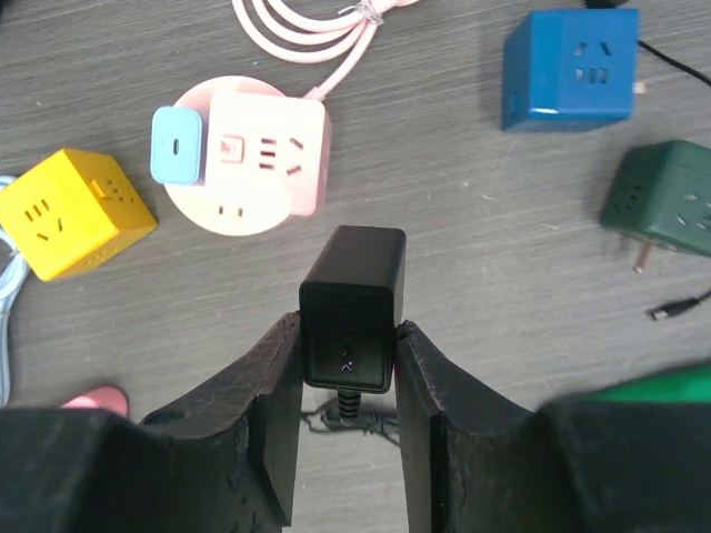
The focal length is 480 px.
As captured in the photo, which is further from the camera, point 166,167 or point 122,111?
point 122,111

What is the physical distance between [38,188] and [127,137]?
0.243 ft

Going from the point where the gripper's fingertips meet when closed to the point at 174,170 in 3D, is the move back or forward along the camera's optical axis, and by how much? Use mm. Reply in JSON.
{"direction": "forward", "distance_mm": 117}

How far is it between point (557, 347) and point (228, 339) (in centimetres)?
23.9

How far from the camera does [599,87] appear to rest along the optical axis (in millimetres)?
263

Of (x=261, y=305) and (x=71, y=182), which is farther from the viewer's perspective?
(x=261, y=305)

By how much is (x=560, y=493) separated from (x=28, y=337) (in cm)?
41.4

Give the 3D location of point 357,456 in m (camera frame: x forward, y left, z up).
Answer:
(0.361, -0.001, -0.144)

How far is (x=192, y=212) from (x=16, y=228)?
10.1 centimetres

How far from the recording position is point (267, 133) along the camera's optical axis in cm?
24.6

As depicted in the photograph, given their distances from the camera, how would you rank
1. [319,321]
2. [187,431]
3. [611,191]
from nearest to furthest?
[187,431] → [319,321] → [611,191]

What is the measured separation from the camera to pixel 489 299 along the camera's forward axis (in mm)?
342

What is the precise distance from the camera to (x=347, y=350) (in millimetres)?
131

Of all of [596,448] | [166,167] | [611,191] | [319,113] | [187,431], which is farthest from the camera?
[611,191]

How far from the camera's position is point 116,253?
34.3 cm

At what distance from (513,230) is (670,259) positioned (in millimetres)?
113

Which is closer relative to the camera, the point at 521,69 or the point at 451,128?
the point at 521,69

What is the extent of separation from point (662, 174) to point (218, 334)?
1.007 feet

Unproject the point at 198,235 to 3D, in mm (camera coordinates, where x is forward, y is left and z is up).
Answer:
(343, 112, 22)

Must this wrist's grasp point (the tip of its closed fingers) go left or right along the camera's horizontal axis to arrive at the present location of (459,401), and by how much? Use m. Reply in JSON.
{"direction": "right", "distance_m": 0.020}

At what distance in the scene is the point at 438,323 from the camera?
1.133 ft

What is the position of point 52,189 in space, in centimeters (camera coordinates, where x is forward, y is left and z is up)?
(28.2, 17.8, 4.5)

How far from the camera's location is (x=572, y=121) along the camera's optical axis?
0.277m

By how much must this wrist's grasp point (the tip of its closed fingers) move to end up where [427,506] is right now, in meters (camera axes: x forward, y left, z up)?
(-0.062, -0.015, -0.024)

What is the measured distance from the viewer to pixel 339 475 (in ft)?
1.194

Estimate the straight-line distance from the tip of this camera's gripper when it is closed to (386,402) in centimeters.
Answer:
22.0

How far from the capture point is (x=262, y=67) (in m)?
0.326
